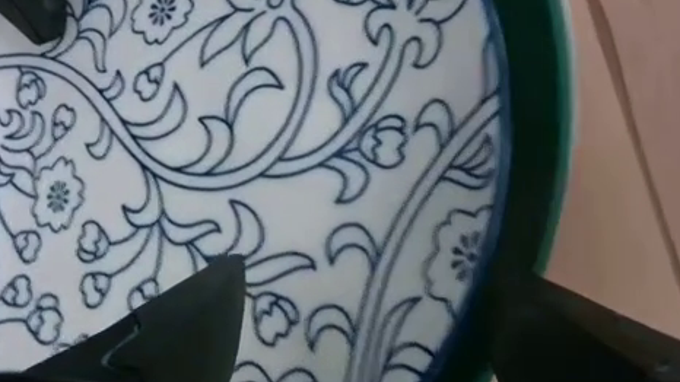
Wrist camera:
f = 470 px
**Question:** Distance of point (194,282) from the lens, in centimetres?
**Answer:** 8.8 centimetres

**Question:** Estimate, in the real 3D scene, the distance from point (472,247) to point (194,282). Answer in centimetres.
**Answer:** 6.9 centimetres

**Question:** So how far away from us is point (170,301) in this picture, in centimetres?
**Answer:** 7.9 centimetres

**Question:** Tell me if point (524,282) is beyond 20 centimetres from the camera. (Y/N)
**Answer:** N

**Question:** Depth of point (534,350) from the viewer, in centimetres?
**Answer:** 8.2 centimetres

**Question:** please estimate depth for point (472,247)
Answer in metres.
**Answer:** 0.121 metres

